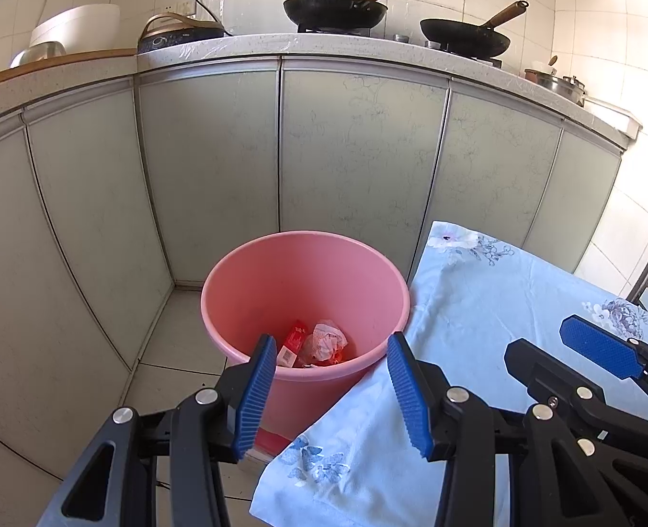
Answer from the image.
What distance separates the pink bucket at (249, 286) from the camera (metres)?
0.385 metres

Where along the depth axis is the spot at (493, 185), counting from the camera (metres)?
0.706 metres

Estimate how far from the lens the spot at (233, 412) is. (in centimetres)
7.1 centimetres

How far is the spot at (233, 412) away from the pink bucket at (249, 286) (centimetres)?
32.3 centimetres

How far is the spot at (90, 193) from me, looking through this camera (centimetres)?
46.0 centimetres

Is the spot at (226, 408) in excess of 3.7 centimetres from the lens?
yep

